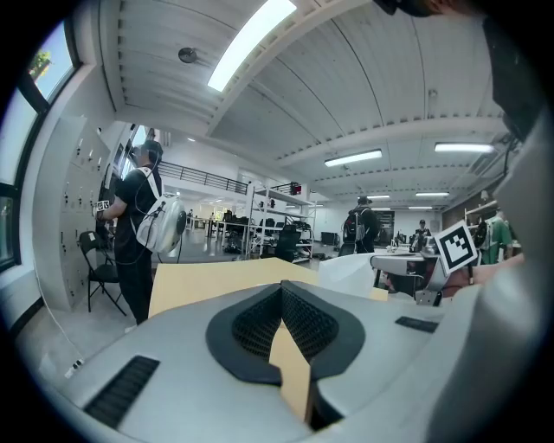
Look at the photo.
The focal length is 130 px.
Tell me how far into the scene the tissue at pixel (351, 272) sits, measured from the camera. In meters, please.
0.214
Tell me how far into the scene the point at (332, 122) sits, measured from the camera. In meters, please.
1.734
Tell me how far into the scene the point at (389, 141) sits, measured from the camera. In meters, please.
1.670
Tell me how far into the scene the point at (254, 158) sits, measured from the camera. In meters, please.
2.843
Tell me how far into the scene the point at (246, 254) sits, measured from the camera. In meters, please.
2.789
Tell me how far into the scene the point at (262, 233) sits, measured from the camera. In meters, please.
2.528
